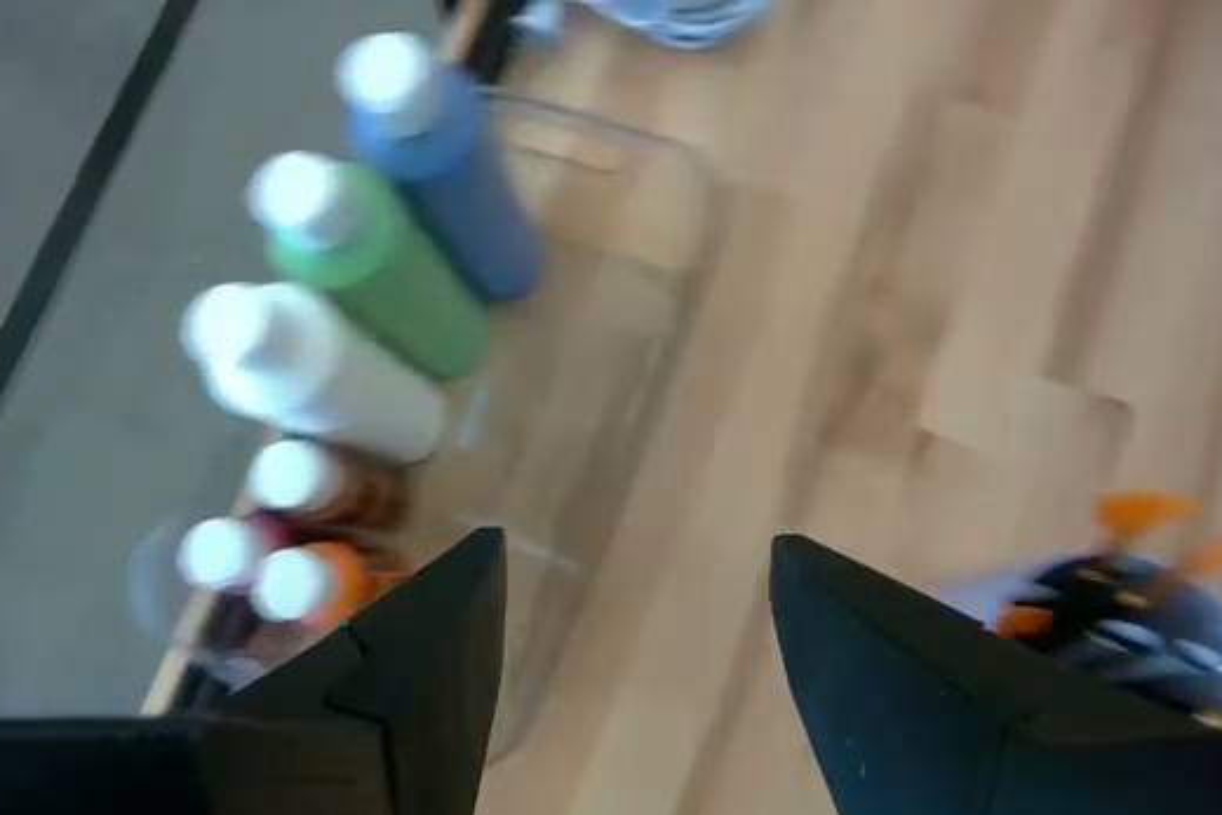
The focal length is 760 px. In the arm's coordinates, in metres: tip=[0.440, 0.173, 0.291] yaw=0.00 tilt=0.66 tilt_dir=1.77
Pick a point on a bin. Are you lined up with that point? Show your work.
Bin: pixel (600, 308)
Spot straight below the gripper: (681, 629)
Offset right in the picture ≈ -0.034 m
Offset up in the picture ≈ 0.164 m
Picture right, in the arm's axes = (cos(yaw), sin(yaw)) = (cos(0.00), sin(0.00)) = (1.000, 0.000)
Picture up, in the arm's axes = (-sin(yaw), cos(yaw)) = (0.000, 1.000)
Move = offset right × picture right + offset up × picture up = -0.034 × (1.000, 0.000) + 0.164 × (0.000, 1.000) = (-0.034, 0.164) m
Target = tip + move = (0.440, 0.173) + (-0.034, 0.164) = (0.406, 0.337) m
Distance to move = √((-0.034)² + 0.164²) = 0.167 m
Lined up (within 0.02 m)? 0.167 ≥ 0.02, so no
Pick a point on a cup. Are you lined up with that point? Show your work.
Cup: pixel (1209, 640)
Spot straight below the gripper: (681, 629)
Offset right in the picture ≈ 0.156 m
Offset up in the picture ≈ -0.009 m
Picture right, in the arm's axes = (cos(yaw), sin(yaw)) = (cos(0.00), sin(0.00)) = (1.000, 0.000)
Picture up, in the arm's axes = (-sin(yaw), cos(yaw)) = (0.000, 1.000)
Move = offset right × picture right + offset up × picture up = 0.156 × (1.000, 0.000) + (-0.009) × (0.000, 1.000) = (0.156, -0.009) m
Target = tip + move = (0.440, 0.173) + (0.156, -0.009) = (0.596, 0.164) m
Distance to move = √(0.156² + (-0.009)²) = 0.156 m
Lined up (within 0.02 m)? 0.156 ≥ 0.02, so no
